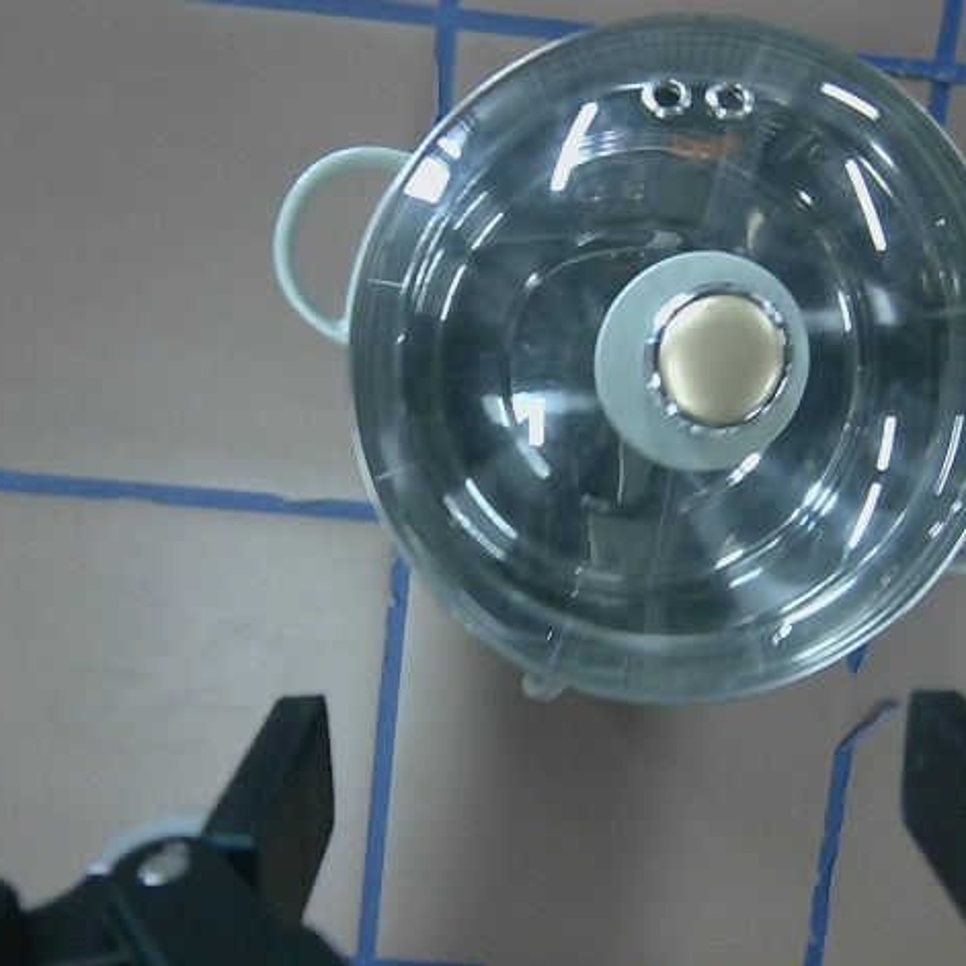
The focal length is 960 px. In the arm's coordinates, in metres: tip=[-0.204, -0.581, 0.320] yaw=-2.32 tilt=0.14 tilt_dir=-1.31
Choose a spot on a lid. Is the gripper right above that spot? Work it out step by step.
Lid: pixel (681, 306)
Going straight down, the gripper lands at: (537, 508)
Gap right in the image ≈ 0.035 m
Gap up in the image ≈ 0.081 m
Image right, in the arm's axes = (cos(yaw), sin(yaw)) = (cos(-2.32), sin(-2.32)) = (-0.681, -0.732)
Image up, in the arm's axes = (-sin(yaw), cos(yaw)) = (0.732, -0.681)
Move = gap right × image right + gap up × image up = 0.035 × (-0.681, -0.732) + 0.081 × (0.732, -0.681) = (0.035, -0.081) m
New position = tip + move = (-0.204, -0.581) + (0.035, -0.081) = (-0.169, -0.662) m
Length of the move = √(0.035² + (-0.081)²) = 0.088 m
Lined up (within 0.02 m)? 0.088 ≥ 0.02, so no
